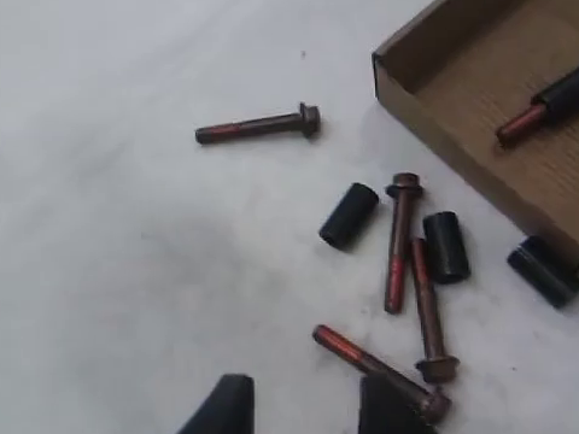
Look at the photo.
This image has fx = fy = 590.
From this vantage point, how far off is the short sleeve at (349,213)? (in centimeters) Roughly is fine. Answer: 31 centimeters
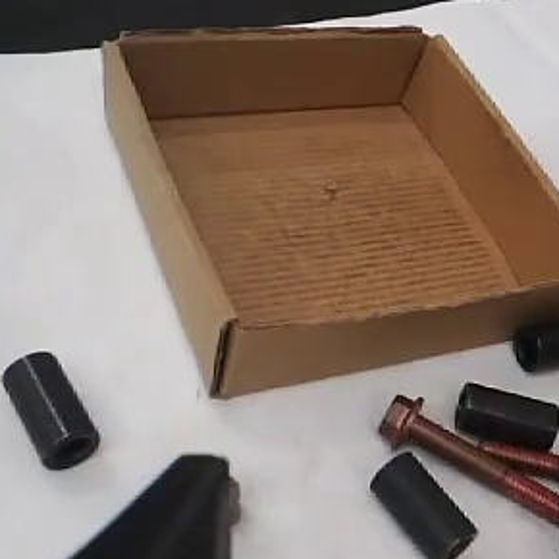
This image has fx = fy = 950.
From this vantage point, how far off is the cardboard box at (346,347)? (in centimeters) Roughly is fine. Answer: 33 centimeters
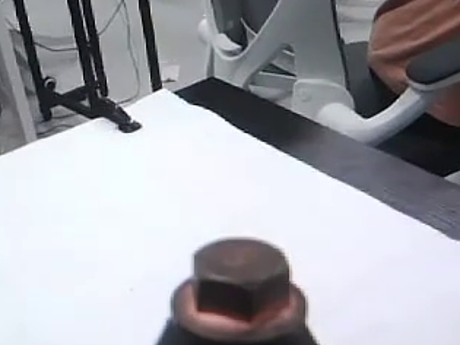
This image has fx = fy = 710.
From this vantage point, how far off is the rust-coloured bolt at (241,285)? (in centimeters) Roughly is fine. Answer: 10 centimeters
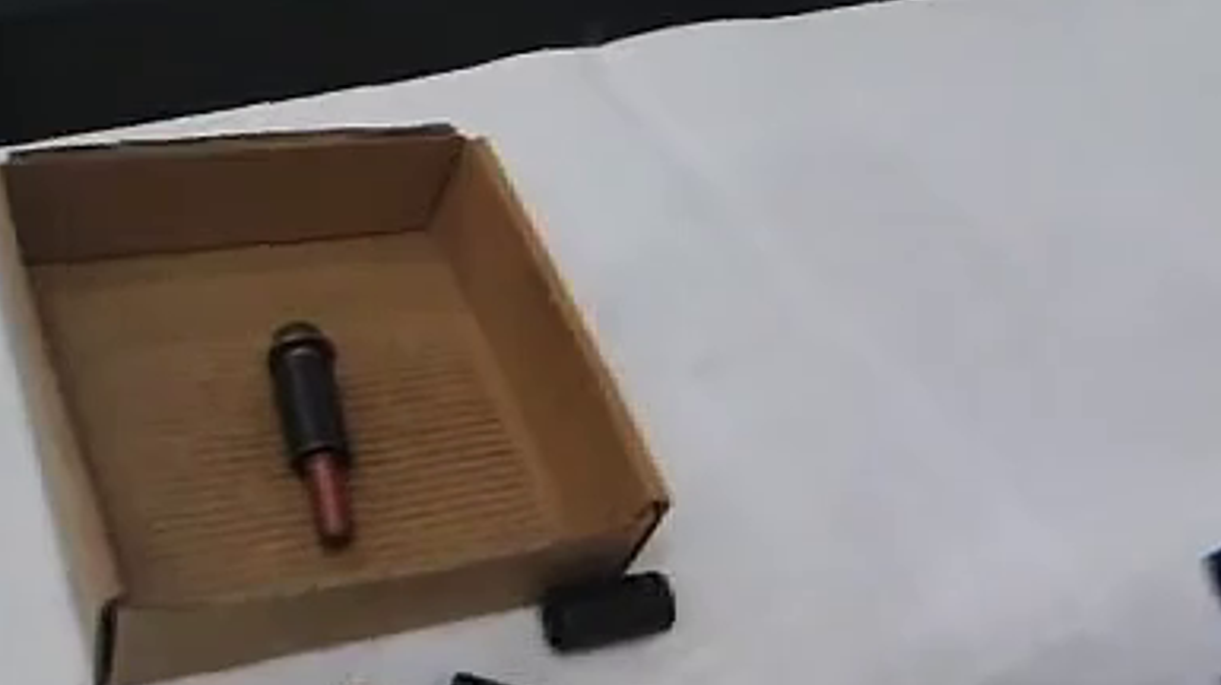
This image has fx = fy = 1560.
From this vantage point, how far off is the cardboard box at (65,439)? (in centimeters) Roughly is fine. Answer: 39 centimeters
